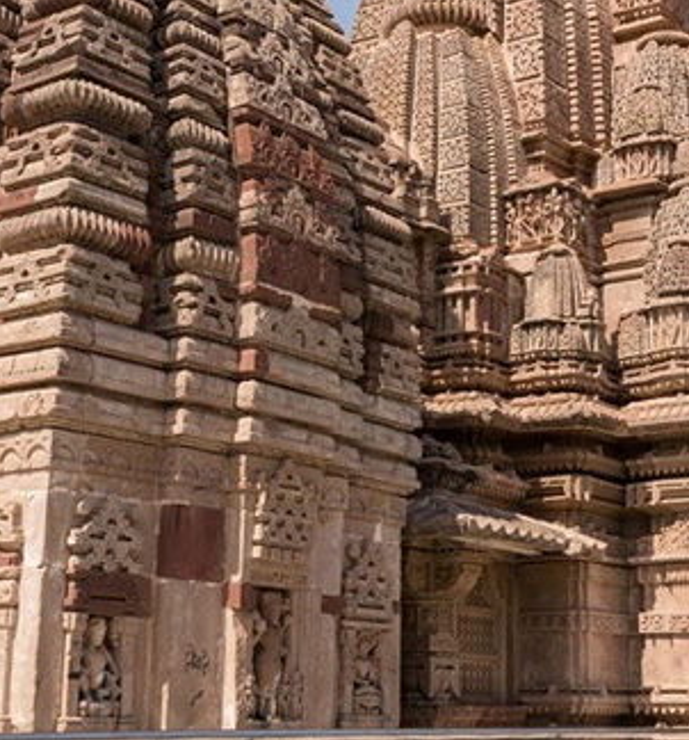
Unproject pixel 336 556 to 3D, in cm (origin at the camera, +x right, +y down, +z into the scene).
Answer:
(-5, 120, 1013)

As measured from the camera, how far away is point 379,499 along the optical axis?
10.9 meters

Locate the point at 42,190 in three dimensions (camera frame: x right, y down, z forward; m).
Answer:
(-1.81, -1.07, 9.22)

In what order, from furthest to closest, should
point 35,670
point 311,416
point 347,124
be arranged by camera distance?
point 347,124 → point 311,416 → point 35,670

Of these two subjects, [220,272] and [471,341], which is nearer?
[220,272]

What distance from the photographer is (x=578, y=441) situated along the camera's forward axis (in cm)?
1473

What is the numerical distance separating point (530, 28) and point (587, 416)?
17.3ft

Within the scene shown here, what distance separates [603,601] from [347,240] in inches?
204

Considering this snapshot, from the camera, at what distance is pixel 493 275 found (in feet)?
50.6

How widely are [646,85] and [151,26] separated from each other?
7599 mm

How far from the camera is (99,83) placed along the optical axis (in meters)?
9.55

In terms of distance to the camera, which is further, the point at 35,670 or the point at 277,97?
the point at 277,97

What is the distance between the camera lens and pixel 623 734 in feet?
34.0

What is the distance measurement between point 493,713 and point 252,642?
4.72 m

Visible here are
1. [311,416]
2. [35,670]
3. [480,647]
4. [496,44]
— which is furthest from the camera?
[496,44]

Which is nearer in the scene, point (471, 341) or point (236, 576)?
point (236, 576)

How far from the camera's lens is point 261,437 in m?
9.56

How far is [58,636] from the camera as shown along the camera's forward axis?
856cm

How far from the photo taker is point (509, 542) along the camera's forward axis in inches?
491

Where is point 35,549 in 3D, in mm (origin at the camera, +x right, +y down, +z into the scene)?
(-1690, 974, 8596)

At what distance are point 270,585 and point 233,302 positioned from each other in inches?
70.2

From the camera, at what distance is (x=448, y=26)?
56.4ft

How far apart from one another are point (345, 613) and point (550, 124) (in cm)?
825
